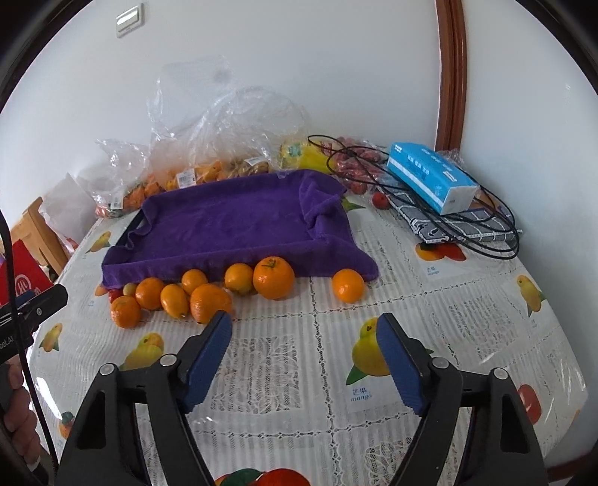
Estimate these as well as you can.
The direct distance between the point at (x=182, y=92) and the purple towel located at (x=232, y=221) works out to 267mm.
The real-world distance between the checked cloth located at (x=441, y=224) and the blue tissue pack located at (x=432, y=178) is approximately 76mm.
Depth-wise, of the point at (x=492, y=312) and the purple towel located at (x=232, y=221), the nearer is the point at (x=492, y=312).
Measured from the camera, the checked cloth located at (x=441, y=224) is 284mm away.
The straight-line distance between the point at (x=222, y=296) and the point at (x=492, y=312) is 297mm.
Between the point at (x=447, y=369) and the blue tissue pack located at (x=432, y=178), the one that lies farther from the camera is the blue tissue pack located at (x=432, y=178).
